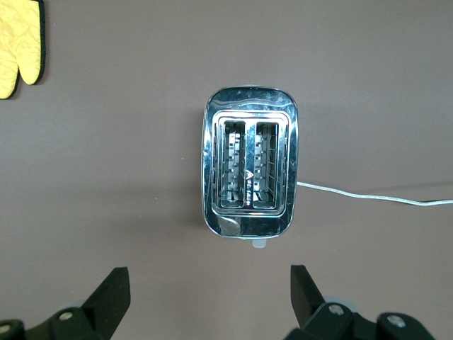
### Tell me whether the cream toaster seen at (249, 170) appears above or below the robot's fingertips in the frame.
Above.

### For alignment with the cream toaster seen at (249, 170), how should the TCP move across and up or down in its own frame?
4.8 centimetres right; 2.8 centimetres up.

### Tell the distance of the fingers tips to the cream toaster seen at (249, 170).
28.9 centimetres.

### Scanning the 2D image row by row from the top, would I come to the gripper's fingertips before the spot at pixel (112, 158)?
No.

